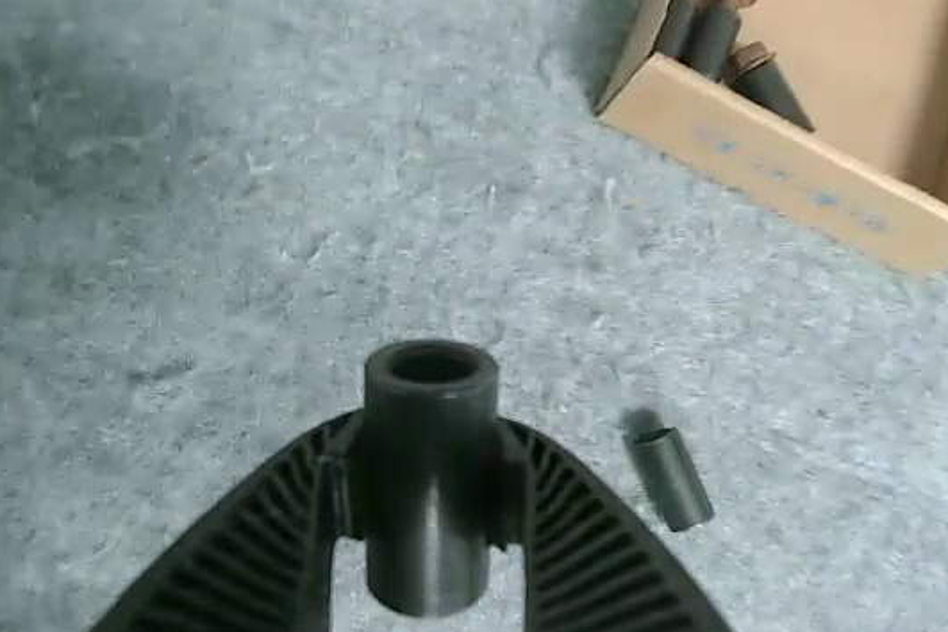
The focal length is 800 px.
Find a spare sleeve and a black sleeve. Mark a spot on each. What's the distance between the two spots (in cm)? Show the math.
Spare sleeve: pixel (665, 474), depth ~ 28.8 cm
Black sleeve: pixel (427, 479), depth ~ 11.3 cm
Difference in the image plane ~ 8.6 cm
Depth difference = 28.8 - 11.3 = 17.5 cm
Distance = sqrt(difference in the image plane**2 + depth difference**2) = sqrt(8.6**2 + 17.5**2) = 19.5 cm
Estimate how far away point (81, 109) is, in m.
0.29
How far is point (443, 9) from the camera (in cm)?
32.7
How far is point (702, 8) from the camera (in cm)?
33.9
